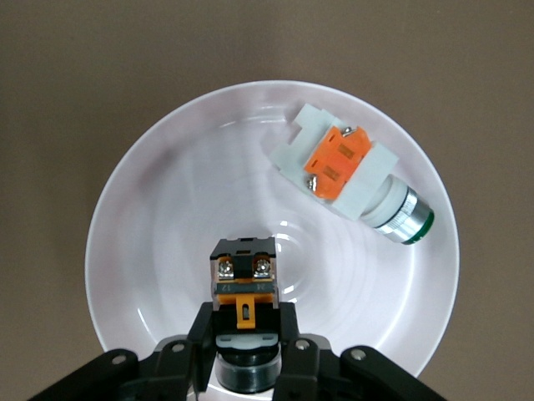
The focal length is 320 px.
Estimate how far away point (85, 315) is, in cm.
16.8
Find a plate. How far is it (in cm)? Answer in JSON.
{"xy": [197, 183], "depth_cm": 16.1}
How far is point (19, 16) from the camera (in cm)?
15.1
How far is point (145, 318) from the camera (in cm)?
16.4
